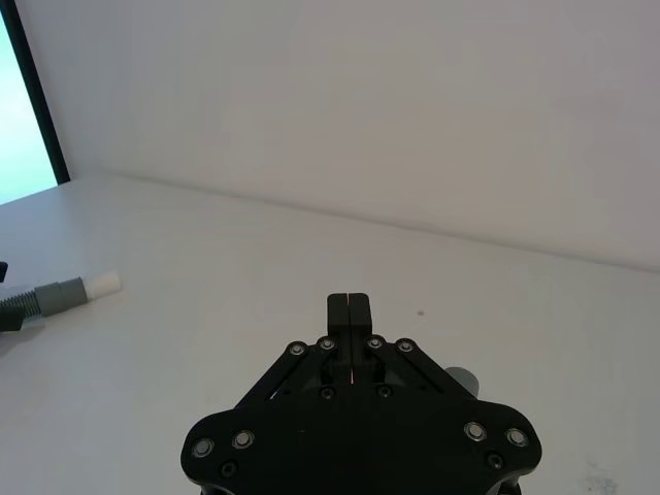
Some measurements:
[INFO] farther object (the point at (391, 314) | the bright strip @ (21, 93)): the bright strip @ (21, 93)
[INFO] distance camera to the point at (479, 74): 44.4 cm
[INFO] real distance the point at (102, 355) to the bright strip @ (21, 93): 69.0 cm
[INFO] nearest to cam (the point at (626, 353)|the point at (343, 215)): the point at (626, 353)
